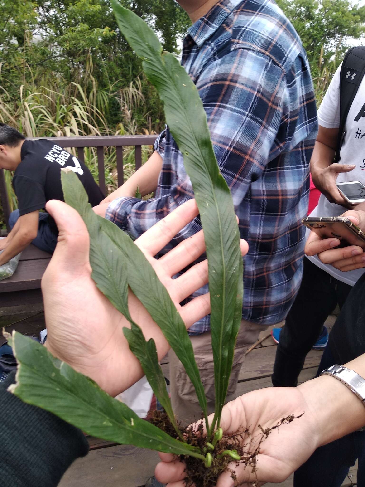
Input: the blue sneaker at (315, 346), width
(Unit: m)
Output: Approximately 0.10 m.
Input: how far away is the blue sneaker at (315, 346) from the camera in this shot
(Unit: m)
Output: Approximately 1.86 m.
